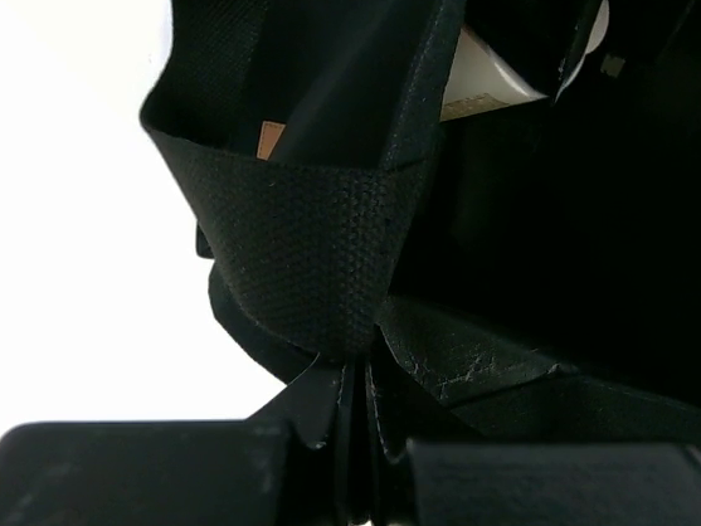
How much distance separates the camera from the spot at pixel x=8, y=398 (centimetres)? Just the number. 28.8
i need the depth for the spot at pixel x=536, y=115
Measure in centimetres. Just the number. 32.0
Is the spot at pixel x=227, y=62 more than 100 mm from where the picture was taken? yes
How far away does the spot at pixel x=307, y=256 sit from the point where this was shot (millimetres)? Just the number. 99
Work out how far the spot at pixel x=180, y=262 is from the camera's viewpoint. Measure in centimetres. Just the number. 31.7
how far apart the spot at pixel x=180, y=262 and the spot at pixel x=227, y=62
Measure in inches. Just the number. 7.2
